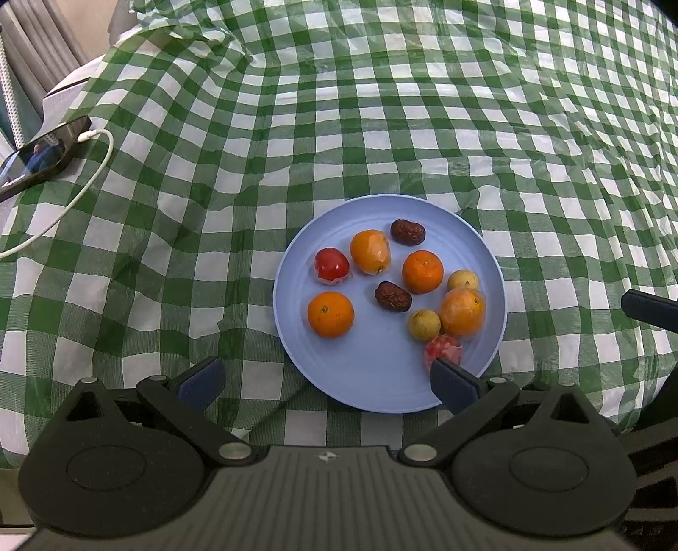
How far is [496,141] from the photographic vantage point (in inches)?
13.70

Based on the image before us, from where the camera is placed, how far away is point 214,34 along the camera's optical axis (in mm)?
348

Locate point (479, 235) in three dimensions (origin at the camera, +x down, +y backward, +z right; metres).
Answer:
(-0.042, -0.266, 0.139)

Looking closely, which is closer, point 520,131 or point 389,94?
point 520,131

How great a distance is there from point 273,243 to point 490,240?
0.22 metres

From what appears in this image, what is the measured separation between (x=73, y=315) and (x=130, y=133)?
0.684ft

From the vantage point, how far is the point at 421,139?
1.185 ft

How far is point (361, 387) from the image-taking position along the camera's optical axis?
0.788 ft

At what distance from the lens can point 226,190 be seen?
1.118 feet

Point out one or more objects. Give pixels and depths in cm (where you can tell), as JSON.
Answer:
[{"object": "red tomato", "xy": [331, 263], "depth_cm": 27.1}, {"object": "phone", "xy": [42, 154]}, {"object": "white charging cable", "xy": [110, 150]}, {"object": "wrapped pink fruit", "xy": [443, 350]}, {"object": "light blue plate", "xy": [372, 394], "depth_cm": 23.5}]

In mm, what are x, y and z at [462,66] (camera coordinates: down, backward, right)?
(-362, -403, 224)

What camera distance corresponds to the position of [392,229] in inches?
11.51

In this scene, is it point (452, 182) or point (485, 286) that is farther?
point (452, 182)

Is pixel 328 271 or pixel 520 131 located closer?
pixel 328 271

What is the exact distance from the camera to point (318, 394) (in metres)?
0.24

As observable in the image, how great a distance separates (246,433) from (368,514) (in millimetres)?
215

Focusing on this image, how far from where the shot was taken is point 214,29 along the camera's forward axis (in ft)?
1.23
